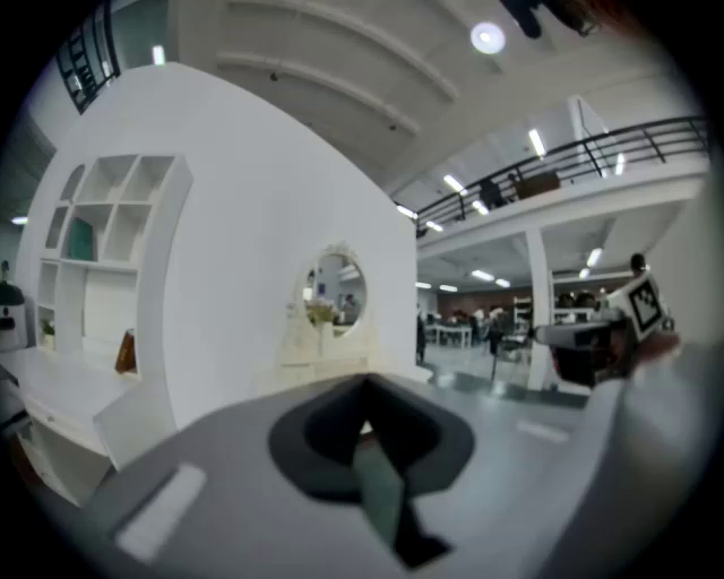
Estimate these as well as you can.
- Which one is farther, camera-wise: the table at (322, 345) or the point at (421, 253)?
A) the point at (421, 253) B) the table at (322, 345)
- A
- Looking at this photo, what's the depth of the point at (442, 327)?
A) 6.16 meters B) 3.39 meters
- A
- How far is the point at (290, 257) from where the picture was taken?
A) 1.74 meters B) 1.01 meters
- B
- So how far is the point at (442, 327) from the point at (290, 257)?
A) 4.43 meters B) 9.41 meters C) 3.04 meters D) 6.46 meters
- D
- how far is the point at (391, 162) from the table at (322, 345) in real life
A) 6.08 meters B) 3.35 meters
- A
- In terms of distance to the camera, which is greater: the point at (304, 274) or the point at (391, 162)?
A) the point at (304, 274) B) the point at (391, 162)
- B
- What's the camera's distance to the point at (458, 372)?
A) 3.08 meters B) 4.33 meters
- A
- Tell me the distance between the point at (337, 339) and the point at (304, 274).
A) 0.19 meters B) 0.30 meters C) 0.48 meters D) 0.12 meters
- C
